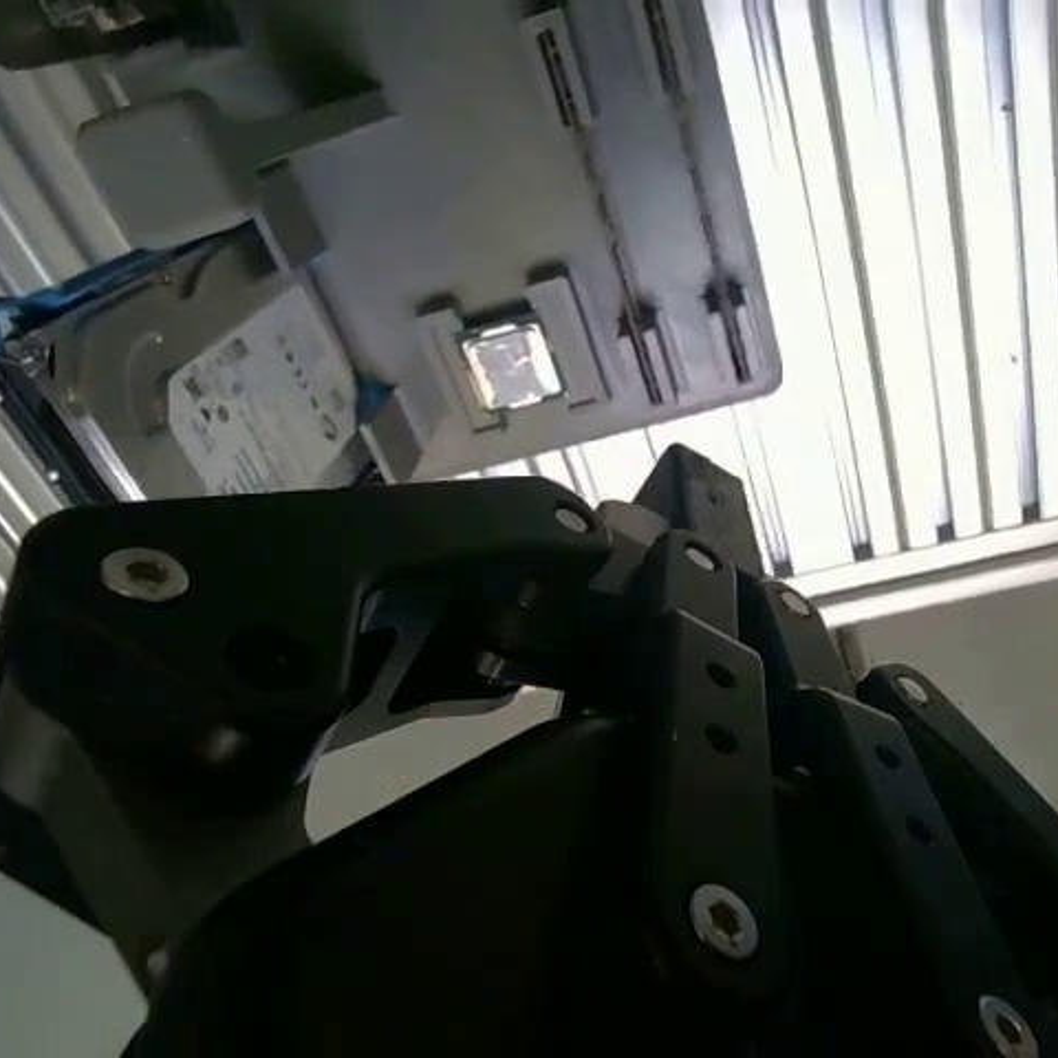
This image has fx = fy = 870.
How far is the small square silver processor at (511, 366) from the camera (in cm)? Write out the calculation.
Physical span ≈ 3.4 cm
Edge pixels: (498, 326), (525, 406)
Span in the image = √((525 - 498)² + (406 - 326)²) = 84 px
Distance = focal length × physical span / span in the image = 870 × 3.4 / 84 = 35.2 cm
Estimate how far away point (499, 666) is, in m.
0.11
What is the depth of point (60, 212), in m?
0.34
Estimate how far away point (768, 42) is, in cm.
30.5
